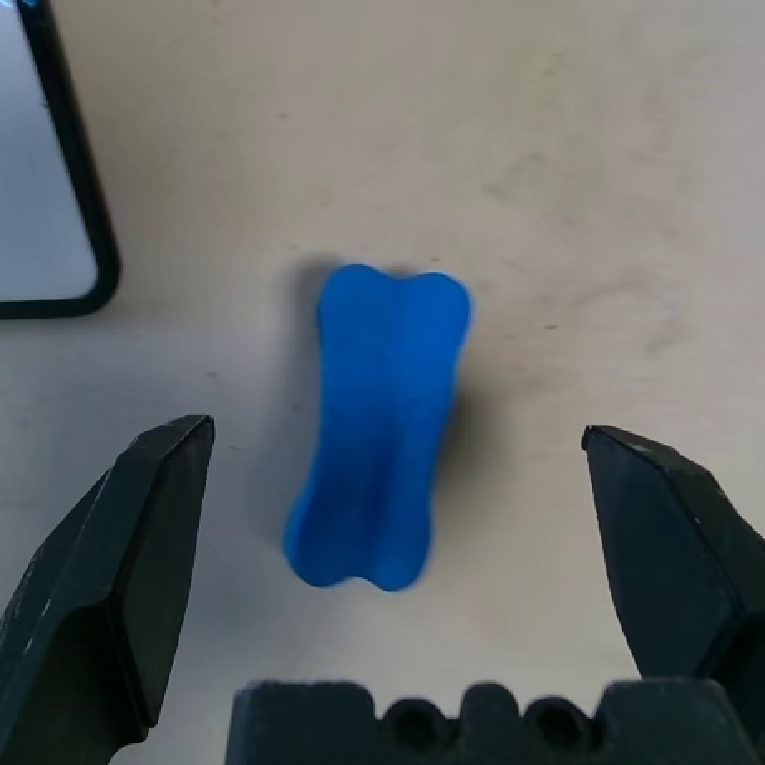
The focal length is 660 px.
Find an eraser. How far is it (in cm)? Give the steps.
Pixel: (379, 425)
Edges: (355, 577), (399, 276)
Apparent span = sqrt((399 - 355)**2 + (577 - 276)**2) = 304 px
True span ~ 6.5 cm
Depth = focal length * true span / apparent span = 660 * 6.5 / 304 = 14.1 cm
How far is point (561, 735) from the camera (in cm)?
6.2
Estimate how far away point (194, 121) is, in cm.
15.0
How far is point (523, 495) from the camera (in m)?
0.154
